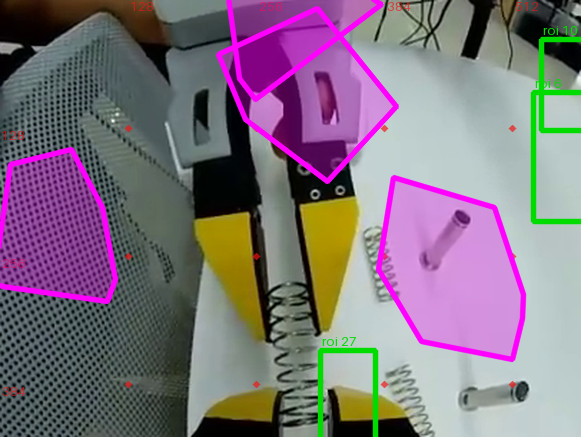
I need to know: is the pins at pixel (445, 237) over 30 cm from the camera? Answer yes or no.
No
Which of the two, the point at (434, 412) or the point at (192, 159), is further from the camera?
The point at (434, 412)
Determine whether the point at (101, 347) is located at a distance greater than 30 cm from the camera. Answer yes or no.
No
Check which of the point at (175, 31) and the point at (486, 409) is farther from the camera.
The point at (486, 409)
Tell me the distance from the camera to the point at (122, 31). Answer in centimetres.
About 16.4 cm
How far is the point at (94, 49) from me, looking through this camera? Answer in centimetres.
About 14.9 cm
